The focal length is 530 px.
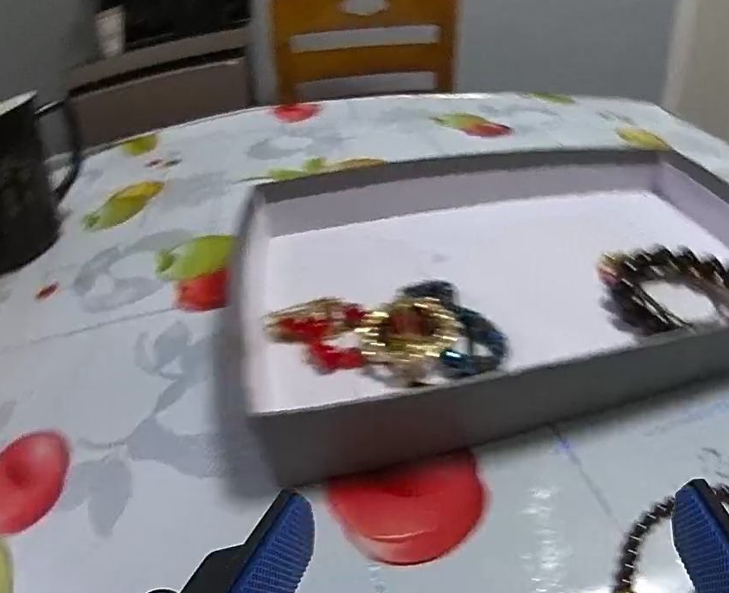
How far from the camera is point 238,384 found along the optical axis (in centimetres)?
22.4

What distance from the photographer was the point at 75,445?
0.662ft

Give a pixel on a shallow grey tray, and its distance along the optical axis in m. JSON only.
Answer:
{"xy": [407, 409], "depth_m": 0.163}

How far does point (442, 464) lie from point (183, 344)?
142mm

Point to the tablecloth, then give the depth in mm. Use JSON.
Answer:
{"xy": [61, 388], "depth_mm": 233}

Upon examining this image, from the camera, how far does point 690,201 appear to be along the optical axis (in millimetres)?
318

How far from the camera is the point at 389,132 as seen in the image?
49.6 centimetres

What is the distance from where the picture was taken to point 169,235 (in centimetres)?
35.5

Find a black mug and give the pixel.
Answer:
(7,179)

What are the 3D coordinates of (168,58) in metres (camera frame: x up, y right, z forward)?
(0.479, -0.421, 0.960)

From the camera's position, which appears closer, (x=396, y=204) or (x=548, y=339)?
(x=548, y=339)

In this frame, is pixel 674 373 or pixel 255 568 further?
pixel 674 373

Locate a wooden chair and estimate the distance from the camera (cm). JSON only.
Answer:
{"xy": [366, 38], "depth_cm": 115.1}

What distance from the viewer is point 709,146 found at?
0.48 metres

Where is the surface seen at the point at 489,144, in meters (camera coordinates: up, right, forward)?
(0.138, 0.106, 0.457)

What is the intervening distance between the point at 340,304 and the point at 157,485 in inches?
4.53

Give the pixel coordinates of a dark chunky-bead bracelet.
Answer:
(685, 293)

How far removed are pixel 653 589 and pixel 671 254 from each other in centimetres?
19.1

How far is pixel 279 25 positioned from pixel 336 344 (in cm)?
102.7

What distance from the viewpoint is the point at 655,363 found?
0.575 feet

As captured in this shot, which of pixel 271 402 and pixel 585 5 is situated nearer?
pixel 271 402

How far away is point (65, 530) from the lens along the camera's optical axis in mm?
166
